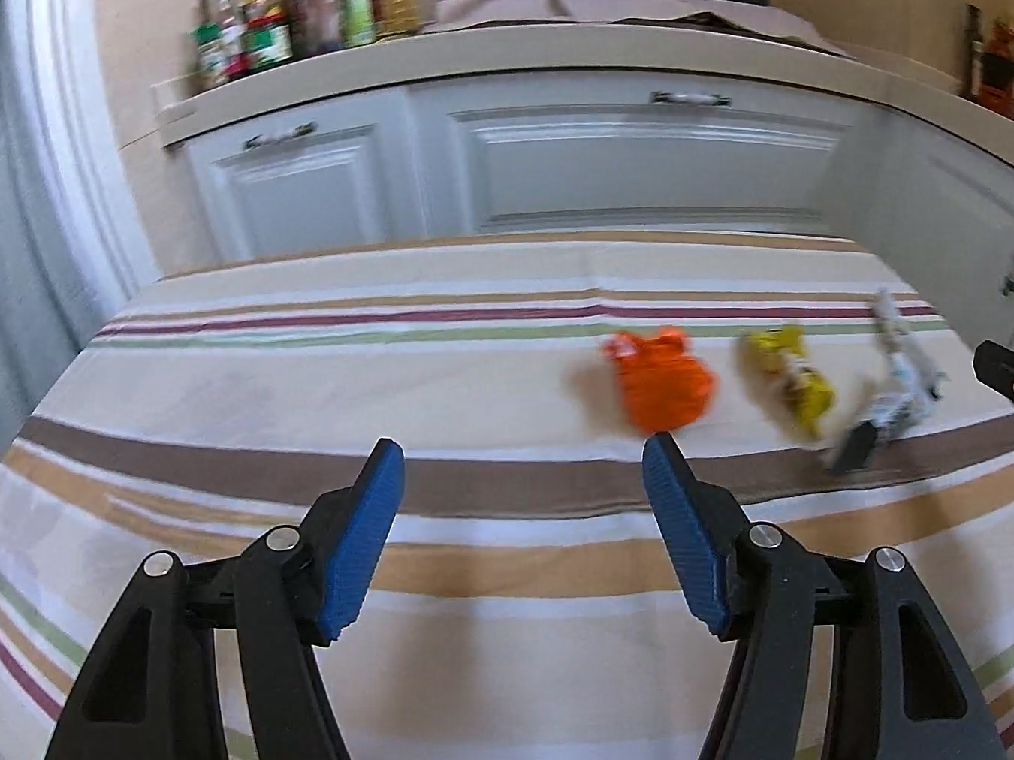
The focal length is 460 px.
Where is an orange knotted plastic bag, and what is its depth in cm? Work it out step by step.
Pixel: (668, 387)
Edges: (621, 391), (699, 361)
Apparent size = sqrt((699 - 621)**2 + (391 - 361)**2) = 84 px
Physical size ~ 3.9 cm
Depth = focal length * physical size / apparent size = 460 * 3.9 / 84 = 21.4 cm
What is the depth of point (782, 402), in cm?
21.6
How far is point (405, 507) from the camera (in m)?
0.183
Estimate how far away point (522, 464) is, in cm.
20.0
